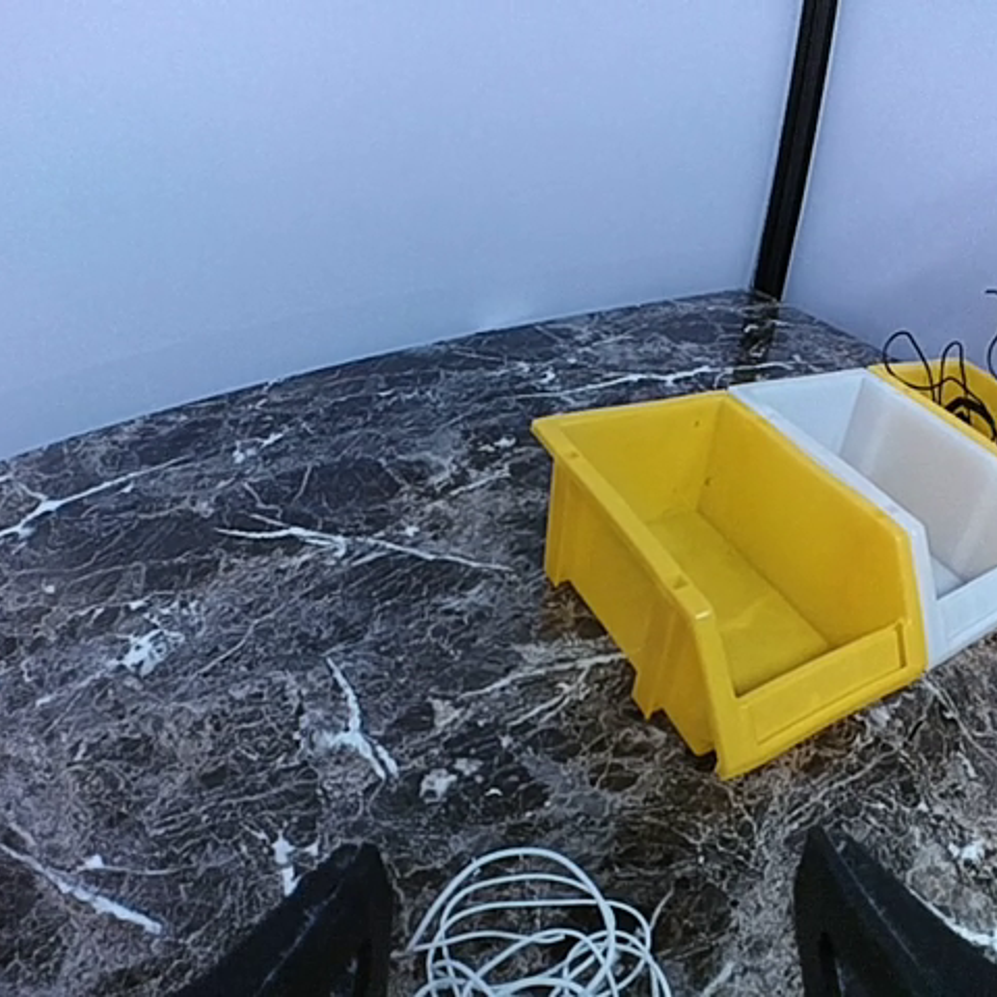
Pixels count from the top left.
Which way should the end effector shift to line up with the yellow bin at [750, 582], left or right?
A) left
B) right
B
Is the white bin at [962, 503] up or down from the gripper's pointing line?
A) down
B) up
A
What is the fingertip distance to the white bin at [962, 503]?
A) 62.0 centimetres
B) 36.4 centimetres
B
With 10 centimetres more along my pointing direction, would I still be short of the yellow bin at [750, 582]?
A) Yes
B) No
A
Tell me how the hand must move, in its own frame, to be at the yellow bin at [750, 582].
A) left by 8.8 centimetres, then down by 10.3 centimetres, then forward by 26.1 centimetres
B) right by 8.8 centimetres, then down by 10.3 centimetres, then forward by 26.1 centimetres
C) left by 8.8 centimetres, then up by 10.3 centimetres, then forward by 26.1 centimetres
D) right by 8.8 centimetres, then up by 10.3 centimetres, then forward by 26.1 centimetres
B
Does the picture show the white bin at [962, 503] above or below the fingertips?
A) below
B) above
B
